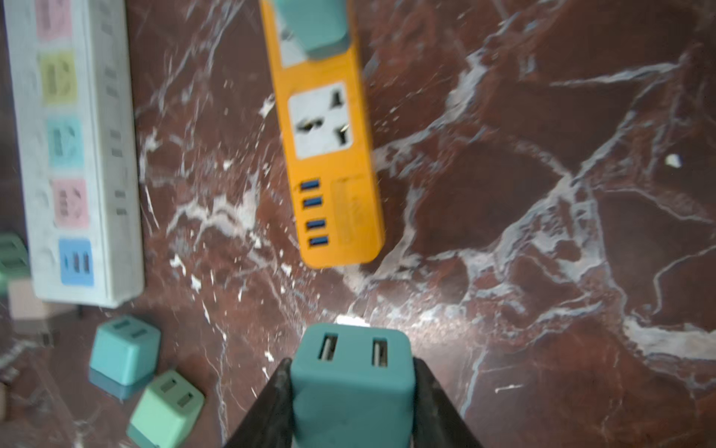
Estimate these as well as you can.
Question: how much behind the orange power strip at pixel (x=336, y=209) is the surface at (x=239, y=363)
Answer: Around 6 centimetres.

Question: From the free socket at pixel (x=322, y=120), how far is the orange power strip at pixel (x=336, y=209)?
Answer: Around 5 centimetres.

Question: Give the depth of the teal plug at pixel (x=351, y=383) relative to the camera.
Answer: Around 8 centimetres.

Question: depth of the free socket at pixel (x=322, y=120)
Answer: Around 14 centimetres.

Question: Tell me: the surface at (x=198, y=118) or the surface at (x=446, y=155), which is nearer the camera?
Answer: The surface at (x=446, y=155).

Question: the surface at (x=291, y=421) vs the surface at (x=571, y=357), which is further away
Answer: The surface at (x=571, y=357).

Question: Quick one: depth of the surface at (x=99, y=212)?
Answer: Around 19 centimetres.

